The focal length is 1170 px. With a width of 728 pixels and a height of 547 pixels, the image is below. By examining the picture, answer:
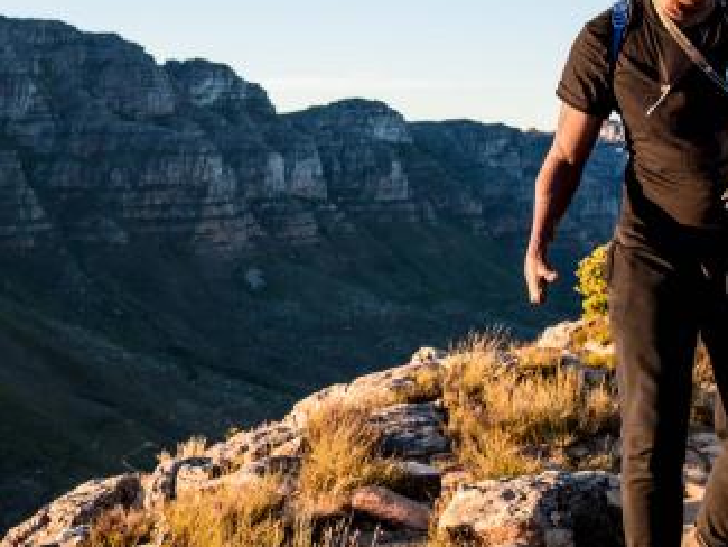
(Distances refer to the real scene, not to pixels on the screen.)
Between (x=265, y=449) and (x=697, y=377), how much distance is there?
141 inches

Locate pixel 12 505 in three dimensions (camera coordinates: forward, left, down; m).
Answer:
(69.12, 21.09, 13.91)

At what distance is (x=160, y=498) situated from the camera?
7758 millimetres

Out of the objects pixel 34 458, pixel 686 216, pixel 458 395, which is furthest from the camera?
pixel 34 458

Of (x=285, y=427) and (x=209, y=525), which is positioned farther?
(x=285, y=427)

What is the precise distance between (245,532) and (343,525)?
0.52 metres

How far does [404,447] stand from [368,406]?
1.04 metres

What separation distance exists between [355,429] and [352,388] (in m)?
2.61

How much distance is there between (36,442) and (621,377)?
77.4 meters

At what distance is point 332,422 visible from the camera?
26.8 ft

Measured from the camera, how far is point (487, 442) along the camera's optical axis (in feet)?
23.7

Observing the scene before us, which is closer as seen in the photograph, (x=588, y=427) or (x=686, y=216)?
(x=686, y=216)

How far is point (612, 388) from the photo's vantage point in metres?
8.78

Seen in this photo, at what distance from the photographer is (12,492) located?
233 ft

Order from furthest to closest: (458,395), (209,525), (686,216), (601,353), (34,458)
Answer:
(34,458)
(601,353)
(458,395)
(209,525)
(686,216)

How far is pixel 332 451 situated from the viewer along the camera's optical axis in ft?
22.9

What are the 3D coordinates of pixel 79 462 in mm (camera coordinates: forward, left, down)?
(74894, 18433, 12274)

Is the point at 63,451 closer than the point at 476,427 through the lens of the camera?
No

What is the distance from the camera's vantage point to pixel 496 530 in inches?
213

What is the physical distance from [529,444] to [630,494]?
11.6 feet

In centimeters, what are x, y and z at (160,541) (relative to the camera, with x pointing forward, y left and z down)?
(644, 113, 149)

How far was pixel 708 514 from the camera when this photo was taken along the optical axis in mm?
4114

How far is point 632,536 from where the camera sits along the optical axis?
400cm
